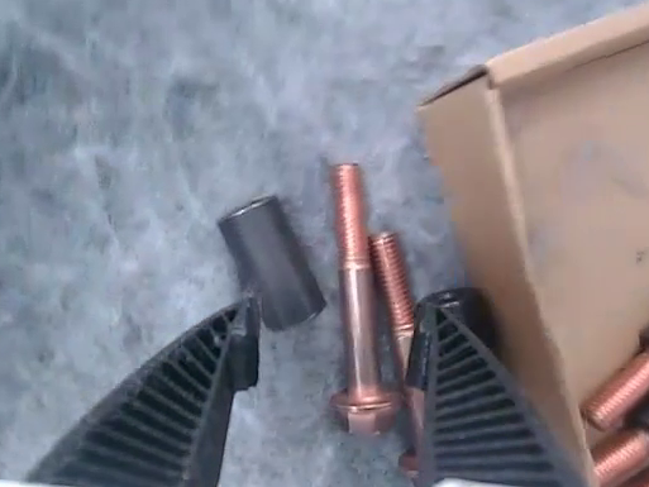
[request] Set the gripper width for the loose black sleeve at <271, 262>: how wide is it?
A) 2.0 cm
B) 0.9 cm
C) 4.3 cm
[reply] A) 2.0 cm
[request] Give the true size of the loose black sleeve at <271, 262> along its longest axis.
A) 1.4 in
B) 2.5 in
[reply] A) 1.4 in
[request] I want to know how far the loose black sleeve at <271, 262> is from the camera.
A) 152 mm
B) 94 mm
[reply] A) 152 mm
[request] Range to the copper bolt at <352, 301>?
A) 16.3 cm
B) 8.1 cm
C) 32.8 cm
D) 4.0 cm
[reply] A) 16.3 cm
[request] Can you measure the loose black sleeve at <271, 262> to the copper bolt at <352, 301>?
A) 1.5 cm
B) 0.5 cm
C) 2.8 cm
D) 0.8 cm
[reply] C) 2.8 cm
